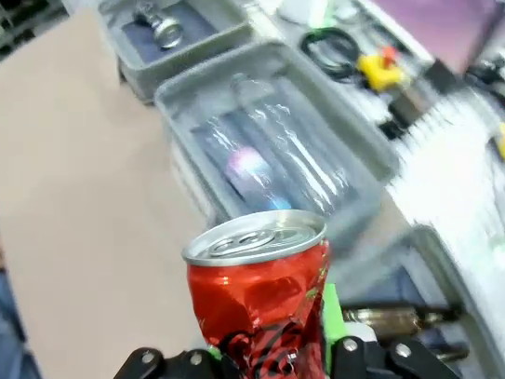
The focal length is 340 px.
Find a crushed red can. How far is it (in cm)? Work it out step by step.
Pixel: (259, 266)
Edges: (202, 330), (320, 312)
Span in pixels = sqrt((320 - 202)^2 + (330 - 312)^2) = 119 px
True span: about 4.2 cm
Depth = focal length * true span / span in pixels = 340 * 4.2 / 119 = 12.0 cm
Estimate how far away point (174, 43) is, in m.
0.564
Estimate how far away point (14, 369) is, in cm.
41.8
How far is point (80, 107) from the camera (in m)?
0.549
